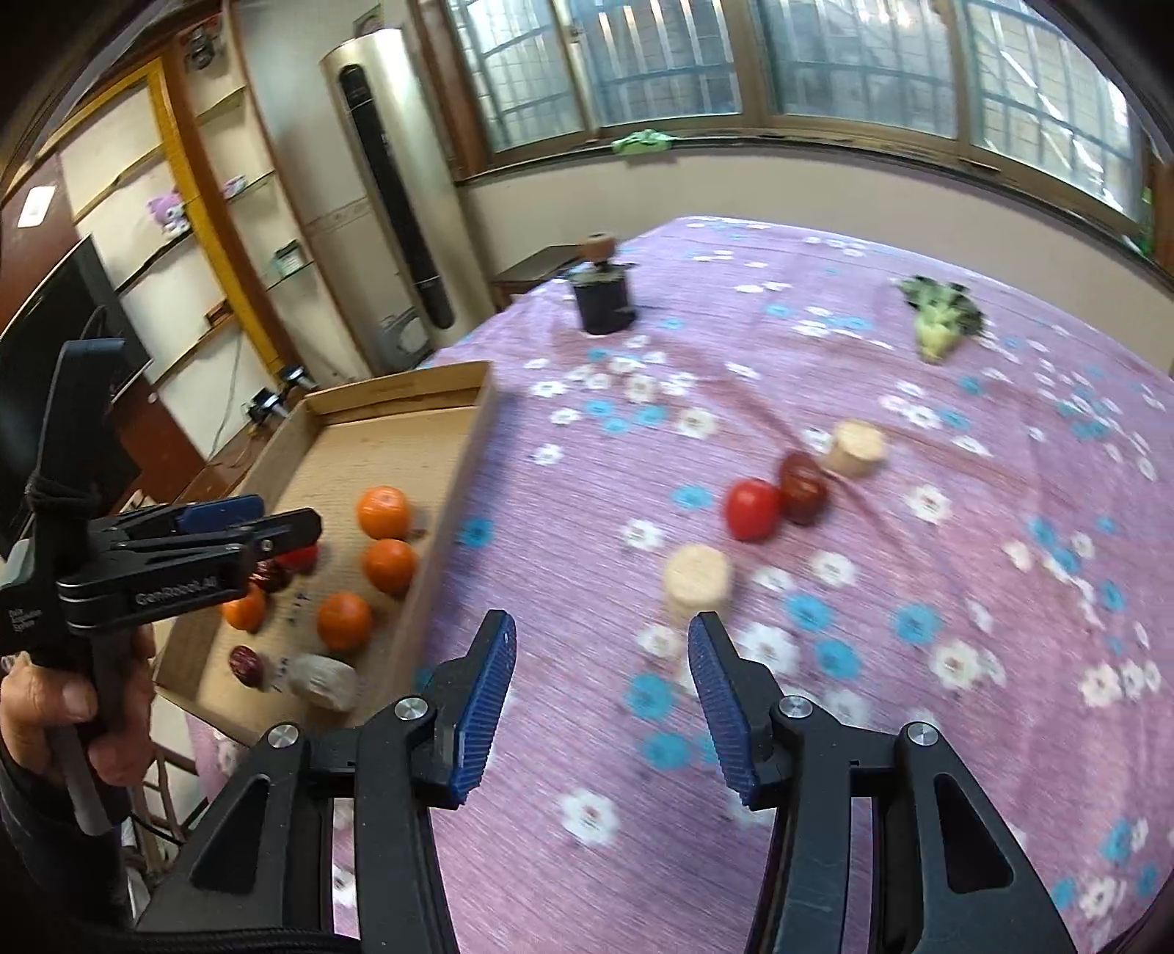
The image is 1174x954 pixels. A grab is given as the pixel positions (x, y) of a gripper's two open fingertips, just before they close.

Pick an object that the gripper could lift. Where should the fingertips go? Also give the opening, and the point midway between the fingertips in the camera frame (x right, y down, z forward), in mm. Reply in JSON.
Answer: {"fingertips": [[236, 688], [274, 650]], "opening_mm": 43, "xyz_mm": [-216, 103, 209]}

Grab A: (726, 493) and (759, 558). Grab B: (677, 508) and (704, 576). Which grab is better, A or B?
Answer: A

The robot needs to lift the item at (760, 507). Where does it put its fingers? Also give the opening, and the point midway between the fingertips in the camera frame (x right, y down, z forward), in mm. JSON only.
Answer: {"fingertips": [[720, 481], [850, 534]], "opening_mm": 78, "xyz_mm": [97, 0, 225]}

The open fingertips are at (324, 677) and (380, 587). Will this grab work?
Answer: No

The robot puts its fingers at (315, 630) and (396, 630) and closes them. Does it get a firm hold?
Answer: Yes

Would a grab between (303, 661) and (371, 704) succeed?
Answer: Yes

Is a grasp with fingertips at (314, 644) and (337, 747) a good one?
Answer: Yes

